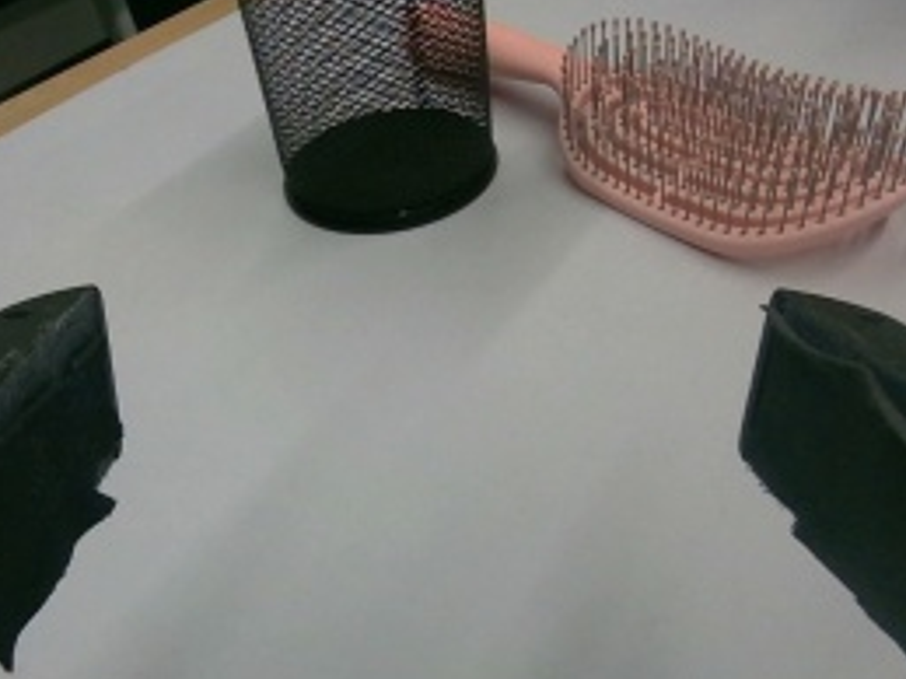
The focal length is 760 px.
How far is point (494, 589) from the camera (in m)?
0.160
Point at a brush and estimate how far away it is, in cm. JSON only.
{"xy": [743, 148], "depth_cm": 24.4}
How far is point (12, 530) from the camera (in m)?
0.074
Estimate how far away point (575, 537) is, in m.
0.166
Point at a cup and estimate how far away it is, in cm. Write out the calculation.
Pixel: (376, 78)
Endpoints: (263, 89), (487, 73)
Apparent span = sqrt((487 - 263)**2 + (89 - 73)**2) = 225 px
Real span ~ 7.5 cm
Distance = focal length * real span / apparent span = 760 * 7.5 / 225 = 25.3 cm
